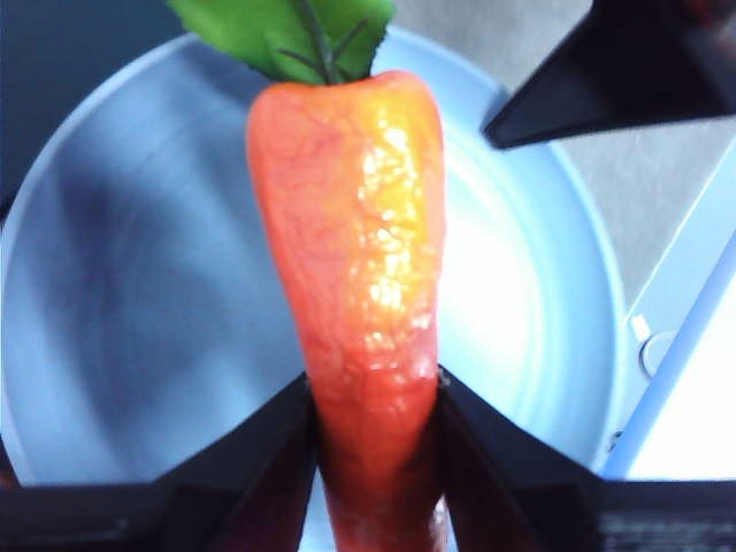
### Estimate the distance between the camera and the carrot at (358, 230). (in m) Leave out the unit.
0.099

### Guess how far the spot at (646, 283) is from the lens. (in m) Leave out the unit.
0.293

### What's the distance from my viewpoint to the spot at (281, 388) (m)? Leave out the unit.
0.117

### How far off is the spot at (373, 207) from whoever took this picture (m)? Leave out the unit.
0.098

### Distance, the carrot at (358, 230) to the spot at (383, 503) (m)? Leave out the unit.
0.063

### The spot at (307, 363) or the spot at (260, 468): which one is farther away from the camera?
spot at (307, 363)

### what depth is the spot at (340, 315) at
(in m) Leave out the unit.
0.104

